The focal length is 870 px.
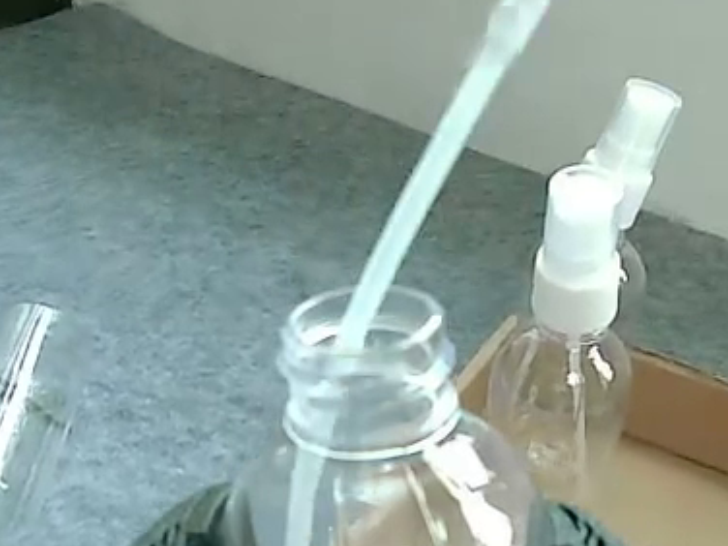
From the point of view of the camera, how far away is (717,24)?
0.429m

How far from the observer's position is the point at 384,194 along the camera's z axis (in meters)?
0.503

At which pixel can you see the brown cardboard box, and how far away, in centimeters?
[725, 419], 31.2 centimeters

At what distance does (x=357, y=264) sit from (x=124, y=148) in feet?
0.611

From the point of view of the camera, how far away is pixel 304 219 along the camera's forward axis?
479 mm

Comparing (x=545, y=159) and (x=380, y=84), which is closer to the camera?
(x=545, y=159)

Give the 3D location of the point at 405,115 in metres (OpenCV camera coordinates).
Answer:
(0.027, -0.102, 0.579)

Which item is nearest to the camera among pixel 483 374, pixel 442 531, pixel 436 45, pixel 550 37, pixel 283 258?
pixel 442 531

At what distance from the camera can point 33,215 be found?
1.567 feet

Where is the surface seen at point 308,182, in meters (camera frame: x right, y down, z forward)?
(-0.032, -0.052, 0.513)

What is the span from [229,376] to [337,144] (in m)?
0.225

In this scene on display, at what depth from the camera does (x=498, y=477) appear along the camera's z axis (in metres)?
0.108

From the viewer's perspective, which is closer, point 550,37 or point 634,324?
point 634,324

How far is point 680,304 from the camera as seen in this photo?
1.369 ft

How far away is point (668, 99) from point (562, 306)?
2.98 inches

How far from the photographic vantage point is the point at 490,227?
1.556ft

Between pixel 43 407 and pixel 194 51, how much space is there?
15.11 inches

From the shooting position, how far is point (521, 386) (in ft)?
0.821
